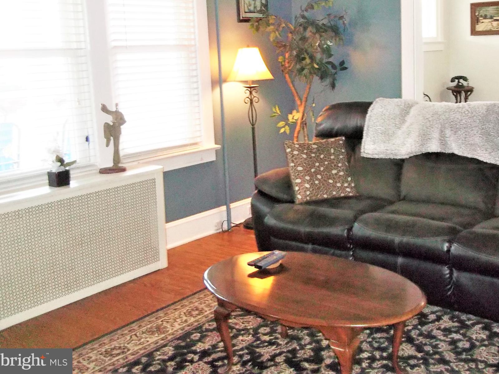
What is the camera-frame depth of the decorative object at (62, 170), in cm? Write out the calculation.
Edge pixels: (60, 155), (51, 186)
Real size across the view ~ 19.3 cm
Size in the image = sqrt((60 - 51)**2 + (186 - 155)**2) = 32 px
Focal length ~ 590 px
Depth = focal length * real size / size in the image = 590 * 19.3 / 32 = 355.8 cm
